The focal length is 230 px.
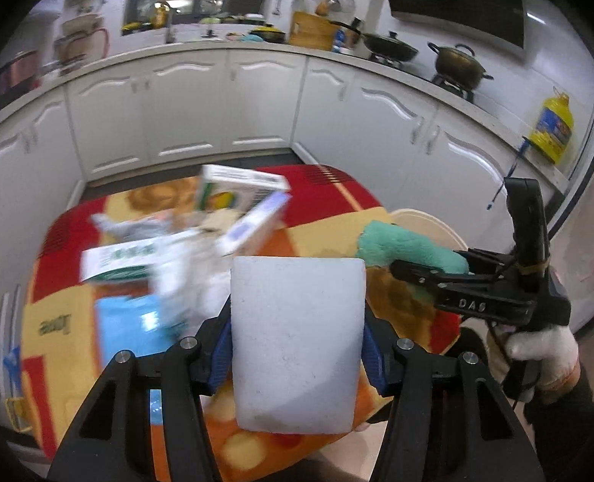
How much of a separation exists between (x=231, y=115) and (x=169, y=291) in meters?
1.313

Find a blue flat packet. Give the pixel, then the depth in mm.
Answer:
(124, 329), 142 mm

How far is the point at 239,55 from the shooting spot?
0.920m

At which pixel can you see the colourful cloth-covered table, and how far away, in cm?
(337, 238), 31.5 cm

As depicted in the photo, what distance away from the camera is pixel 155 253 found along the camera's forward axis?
18.8 centimetres

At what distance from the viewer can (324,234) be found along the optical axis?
0.315m

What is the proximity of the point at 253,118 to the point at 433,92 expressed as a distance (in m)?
1.039

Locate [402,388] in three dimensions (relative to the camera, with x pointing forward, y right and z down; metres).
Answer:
(0.054, 0.031, 0.043)

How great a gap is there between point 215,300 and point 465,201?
72.7cm

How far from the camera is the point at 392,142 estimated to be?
0.779 meters

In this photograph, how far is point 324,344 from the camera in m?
0.091

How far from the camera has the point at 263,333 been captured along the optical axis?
0.299 ft

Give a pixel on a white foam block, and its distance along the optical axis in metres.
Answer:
(295, 344), 0.091 metres

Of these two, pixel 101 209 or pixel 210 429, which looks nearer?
pixel 210 429

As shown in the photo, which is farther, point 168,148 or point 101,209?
point 168,148

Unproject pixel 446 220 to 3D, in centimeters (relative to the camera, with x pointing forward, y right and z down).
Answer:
(65.4, 48.9, -6.9)

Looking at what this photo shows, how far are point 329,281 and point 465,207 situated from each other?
2.323 ft

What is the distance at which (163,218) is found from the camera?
0.205 m

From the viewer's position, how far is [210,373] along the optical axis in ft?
0.207

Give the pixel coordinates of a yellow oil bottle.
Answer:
(552, 128)
